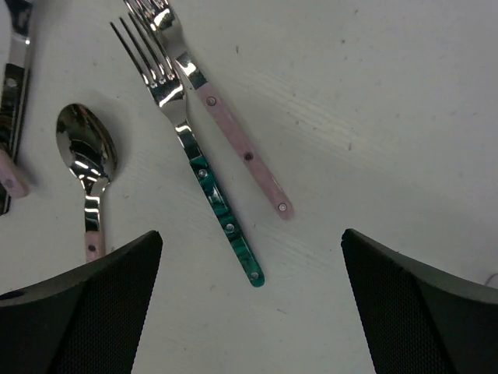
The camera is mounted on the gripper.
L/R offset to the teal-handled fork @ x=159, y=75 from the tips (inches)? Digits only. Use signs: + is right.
-2.6
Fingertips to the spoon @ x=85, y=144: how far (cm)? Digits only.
13.4
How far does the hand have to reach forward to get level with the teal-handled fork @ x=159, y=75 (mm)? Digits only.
118
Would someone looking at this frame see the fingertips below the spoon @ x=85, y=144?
yes
